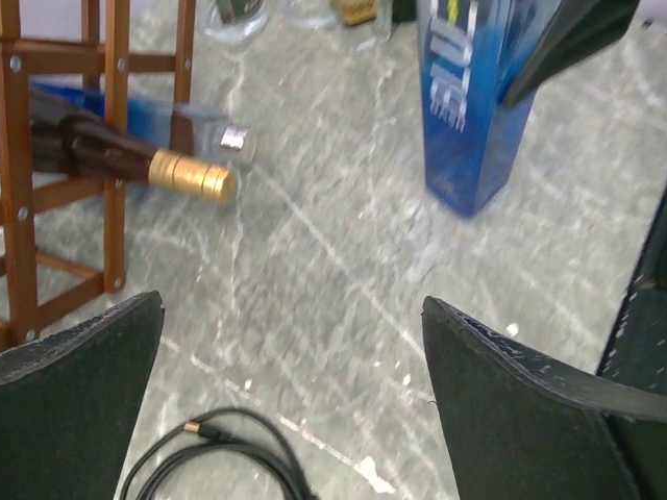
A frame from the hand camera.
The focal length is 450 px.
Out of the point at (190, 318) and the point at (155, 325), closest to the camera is the point at (155, 325).
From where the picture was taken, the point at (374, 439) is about 38.0 cm away.
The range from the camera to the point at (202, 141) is 42.9 cm.
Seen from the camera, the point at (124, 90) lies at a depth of 39.0 cm.
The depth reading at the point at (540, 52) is 26.1 cm.
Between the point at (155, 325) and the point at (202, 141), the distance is 32.5 cm.
